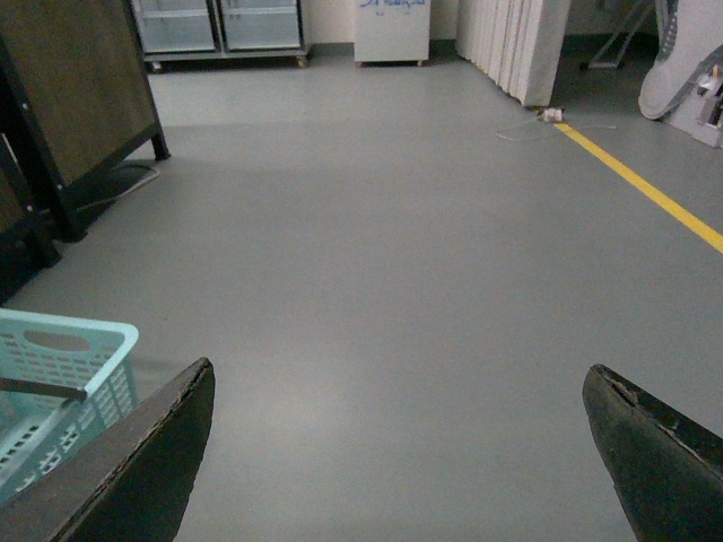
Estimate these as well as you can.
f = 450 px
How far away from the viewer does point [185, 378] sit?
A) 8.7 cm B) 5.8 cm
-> A
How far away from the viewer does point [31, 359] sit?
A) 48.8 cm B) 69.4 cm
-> B
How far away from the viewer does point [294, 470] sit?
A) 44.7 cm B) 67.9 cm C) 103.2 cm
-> B
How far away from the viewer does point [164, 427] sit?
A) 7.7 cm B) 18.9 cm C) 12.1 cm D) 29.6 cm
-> A
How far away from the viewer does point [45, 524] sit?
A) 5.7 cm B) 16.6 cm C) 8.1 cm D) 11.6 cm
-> A
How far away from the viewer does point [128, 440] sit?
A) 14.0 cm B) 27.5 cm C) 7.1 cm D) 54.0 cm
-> C
